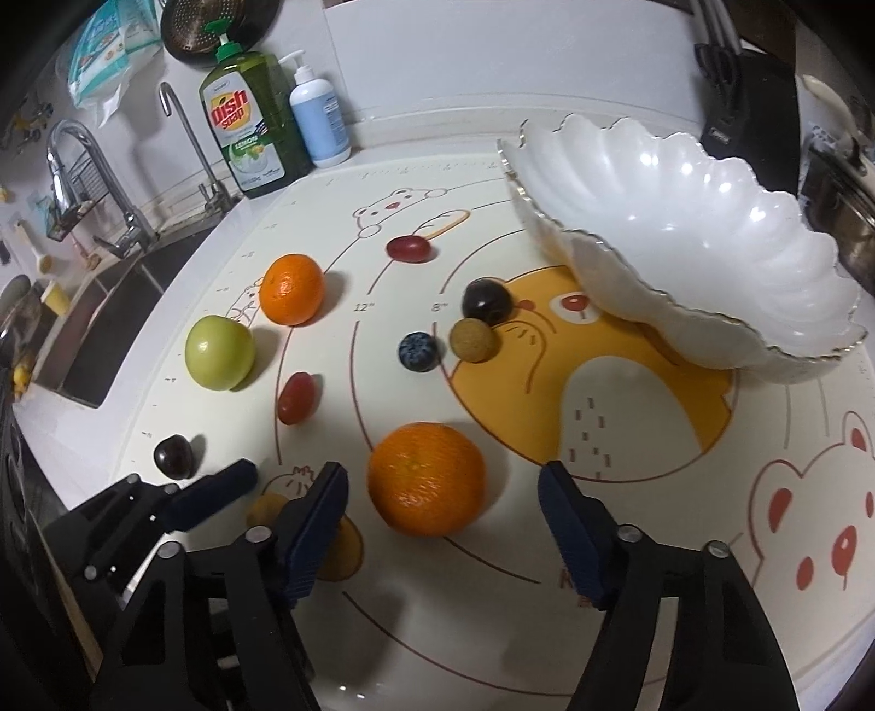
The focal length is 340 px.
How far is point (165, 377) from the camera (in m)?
0.215
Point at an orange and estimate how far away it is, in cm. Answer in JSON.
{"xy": [426, 472], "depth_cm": 11.3}
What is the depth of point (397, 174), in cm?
33.1
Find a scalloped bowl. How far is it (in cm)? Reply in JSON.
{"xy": [672, 235], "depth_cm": 21.0}
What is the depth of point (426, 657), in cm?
10.3
